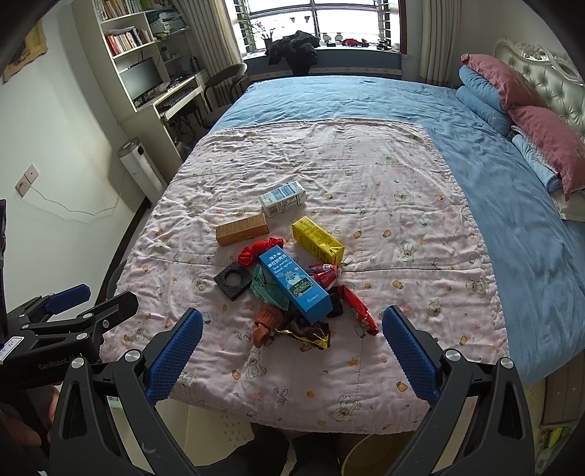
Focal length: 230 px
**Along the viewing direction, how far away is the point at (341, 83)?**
119.2 cm

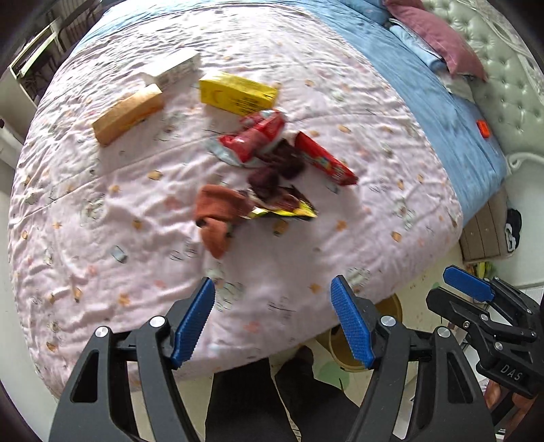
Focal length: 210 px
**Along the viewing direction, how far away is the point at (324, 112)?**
33.0 cm

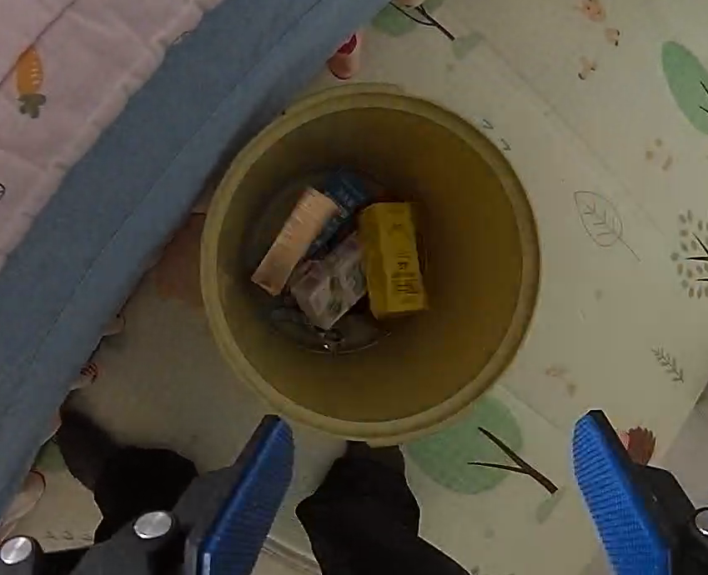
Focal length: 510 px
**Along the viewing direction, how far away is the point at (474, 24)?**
66.8 cm

